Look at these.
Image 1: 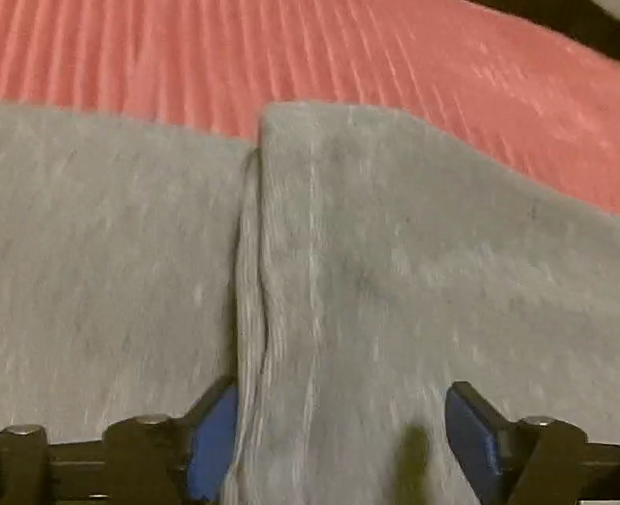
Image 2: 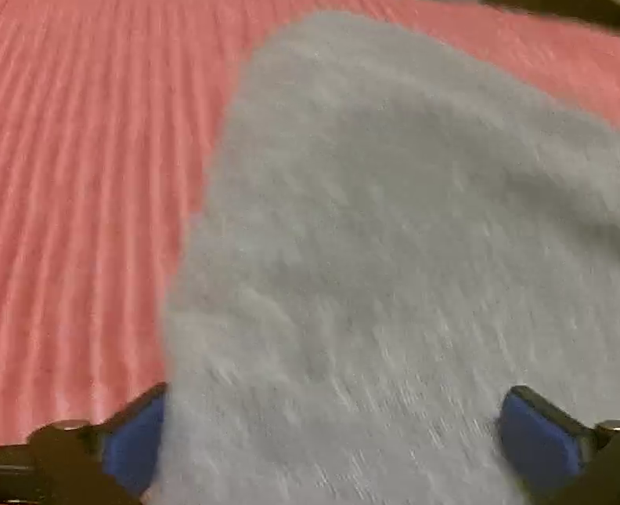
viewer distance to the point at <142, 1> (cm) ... 43.2
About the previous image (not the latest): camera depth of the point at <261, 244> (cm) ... 18.7
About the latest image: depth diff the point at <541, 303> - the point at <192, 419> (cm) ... 5.3
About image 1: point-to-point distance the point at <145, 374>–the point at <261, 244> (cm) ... 5.7
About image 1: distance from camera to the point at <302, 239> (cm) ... 19.3
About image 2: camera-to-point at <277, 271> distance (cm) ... 18.5
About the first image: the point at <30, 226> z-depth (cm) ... 17.2
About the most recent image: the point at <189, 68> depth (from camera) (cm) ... 35.4
